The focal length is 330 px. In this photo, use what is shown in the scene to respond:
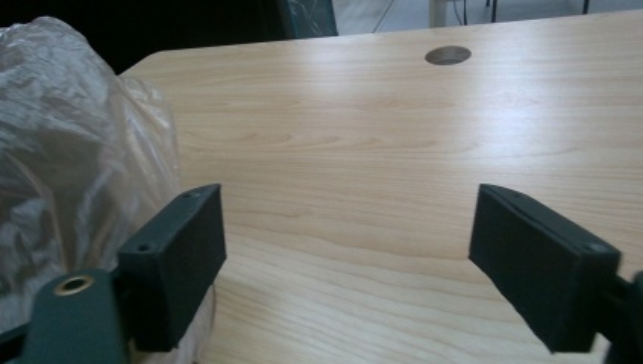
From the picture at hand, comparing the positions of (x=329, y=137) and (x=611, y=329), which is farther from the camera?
(x=329, y=137)

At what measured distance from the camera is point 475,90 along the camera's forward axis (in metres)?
0.316

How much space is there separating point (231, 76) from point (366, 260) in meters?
0.363

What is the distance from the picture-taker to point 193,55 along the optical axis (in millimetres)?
571

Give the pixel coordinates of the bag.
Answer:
(76, 173)

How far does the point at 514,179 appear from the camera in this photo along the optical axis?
0.228 m

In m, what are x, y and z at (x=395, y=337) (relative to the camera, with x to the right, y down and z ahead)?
(0.039, 0.081, 0.171)

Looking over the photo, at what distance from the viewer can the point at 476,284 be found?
18.2cm

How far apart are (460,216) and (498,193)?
13.7 centimetres

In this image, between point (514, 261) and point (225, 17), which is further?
point (225, 17)

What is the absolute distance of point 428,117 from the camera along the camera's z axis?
300 millimetres

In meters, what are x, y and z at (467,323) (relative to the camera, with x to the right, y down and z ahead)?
(0.075, 0.073, 0.168)

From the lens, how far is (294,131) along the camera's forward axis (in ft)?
1.083

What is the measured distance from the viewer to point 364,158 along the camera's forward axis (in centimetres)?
27.7

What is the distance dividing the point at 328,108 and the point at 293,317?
0.224 meters

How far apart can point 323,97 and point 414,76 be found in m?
0.102

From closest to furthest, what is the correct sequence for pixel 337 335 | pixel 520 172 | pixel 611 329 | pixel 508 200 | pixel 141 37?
pixel 611 329
pixel 508 200
pixel 337 335
pixel 520 172
pixel 141 37

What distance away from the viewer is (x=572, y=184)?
0.215 meters
